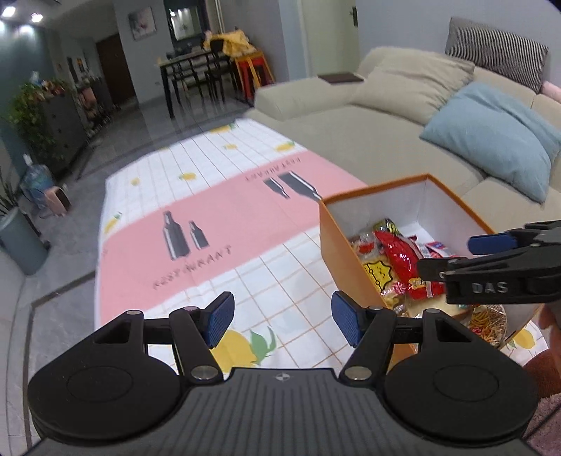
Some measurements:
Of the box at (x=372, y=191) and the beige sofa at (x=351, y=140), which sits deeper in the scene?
The beige sofa.
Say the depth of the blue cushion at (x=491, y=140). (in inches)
19.6in.
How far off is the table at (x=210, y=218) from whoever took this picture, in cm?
55.6cm.
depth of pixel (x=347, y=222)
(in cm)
41.0cm.
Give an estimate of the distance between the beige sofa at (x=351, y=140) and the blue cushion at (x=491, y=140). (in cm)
43.1cm.
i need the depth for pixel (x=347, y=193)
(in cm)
37.1cm.
